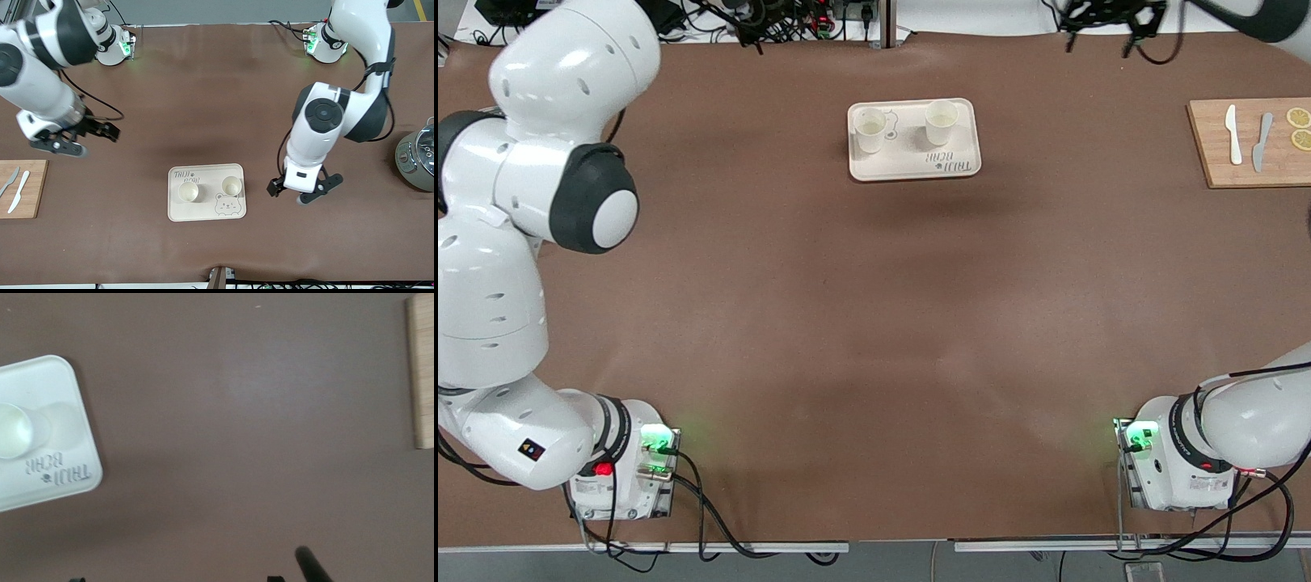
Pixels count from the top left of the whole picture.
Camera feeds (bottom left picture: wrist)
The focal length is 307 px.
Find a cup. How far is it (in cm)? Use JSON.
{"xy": [5, 430], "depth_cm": 47.4}
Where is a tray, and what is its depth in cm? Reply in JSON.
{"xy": [22, 493], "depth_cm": 51.1}
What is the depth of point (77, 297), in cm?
46.4
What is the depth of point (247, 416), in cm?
49.7
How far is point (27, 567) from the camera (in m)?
0.534
